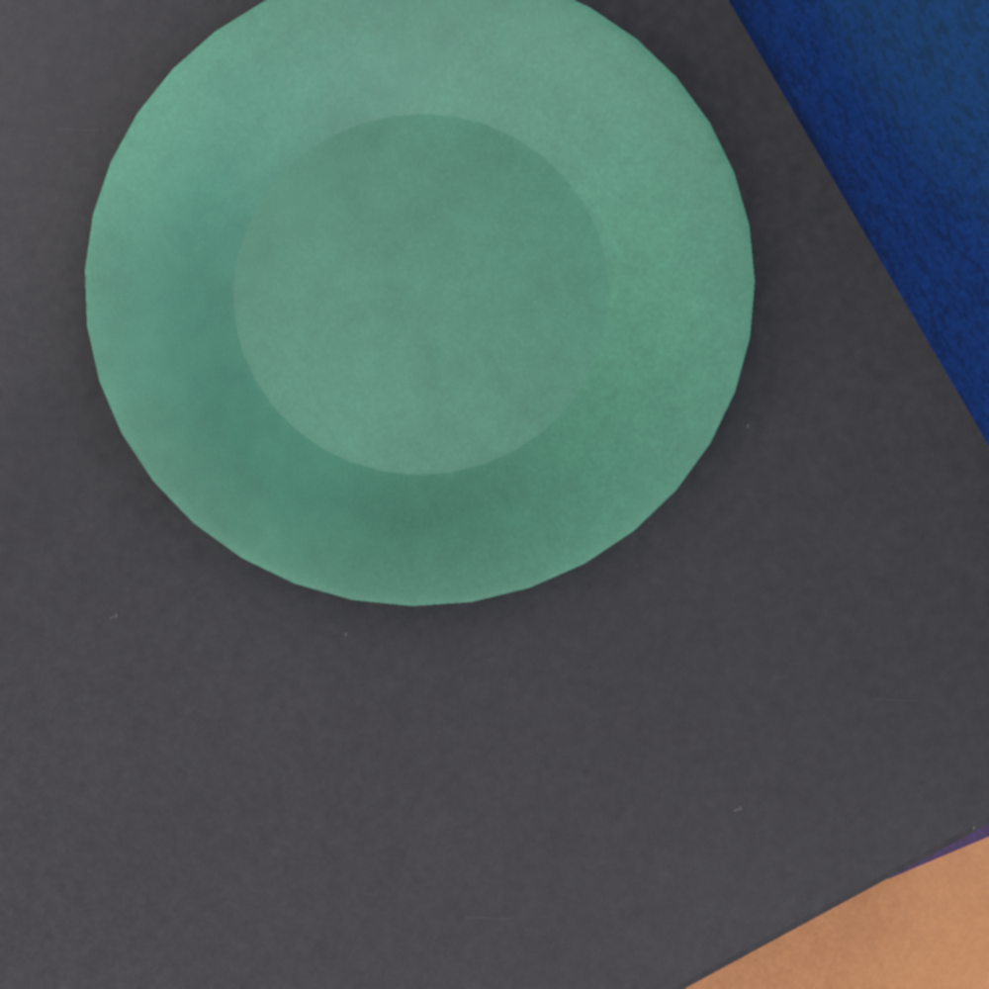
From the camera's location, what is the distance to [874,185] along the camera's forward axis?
0.84 m

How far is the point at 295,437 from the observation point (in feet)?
2.82

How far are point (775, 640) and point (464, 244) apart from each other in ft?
0.57

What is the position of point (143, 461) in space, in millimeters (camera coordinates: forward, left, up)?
(841, 117, 11)

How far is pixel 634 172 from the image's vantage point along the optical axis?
0.88 meters

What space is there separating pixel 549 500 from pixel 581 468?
0.052 ft

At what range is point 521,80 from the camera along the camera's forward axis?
2.897 feet

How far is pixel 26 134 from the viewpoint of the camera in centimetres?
88.9

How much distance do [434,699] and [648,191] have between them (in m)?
0.19

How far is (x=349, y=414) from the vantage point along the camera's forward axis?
86.4cm

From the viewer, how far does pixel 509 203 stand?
88.0 centimetres

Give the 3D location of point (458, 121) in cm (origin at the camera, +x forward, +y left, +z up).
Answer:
(88.6, 1.3, 13.1)

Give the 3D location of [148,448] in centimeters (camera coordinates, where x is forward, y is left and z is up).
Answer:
(84.3, 11.5, 1.5)

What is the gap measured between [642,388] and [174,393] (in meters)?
0.16

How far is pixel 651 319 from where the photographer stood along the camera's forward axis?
0.87 m

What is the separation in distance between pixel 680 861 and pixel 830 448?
15.0 centimetres

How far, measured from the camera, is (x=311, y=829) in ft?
2.75

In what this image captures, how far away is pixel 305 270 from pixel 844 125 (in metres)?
0.19
